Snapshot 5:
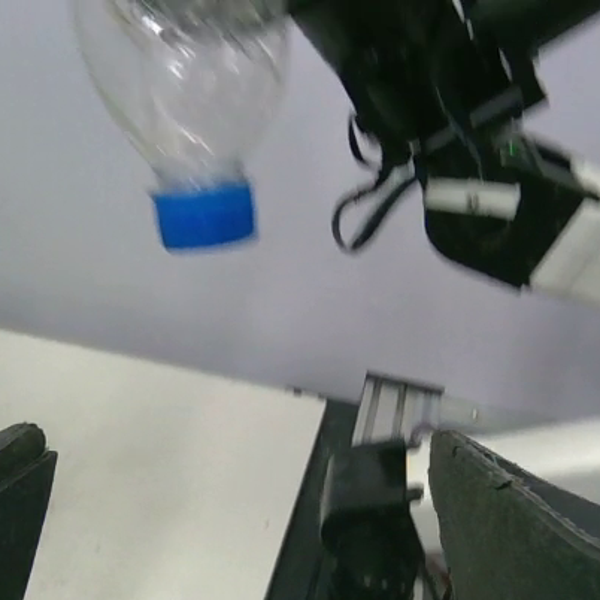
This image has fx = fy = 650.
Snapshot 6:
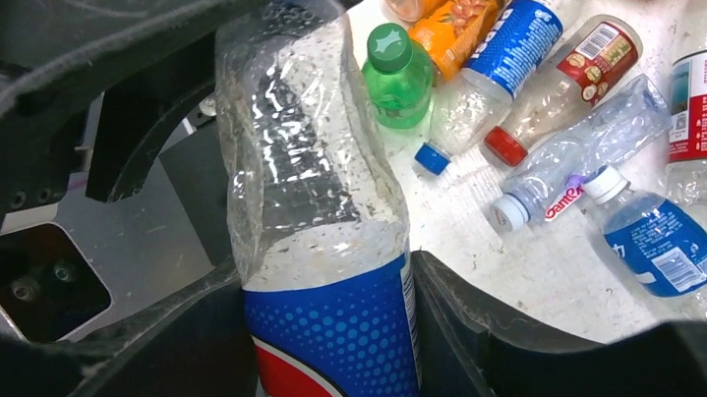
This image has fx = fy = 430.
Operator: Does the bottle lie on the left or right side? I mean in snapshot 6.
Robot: right
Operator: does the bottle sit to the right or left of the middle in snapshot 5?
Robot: left
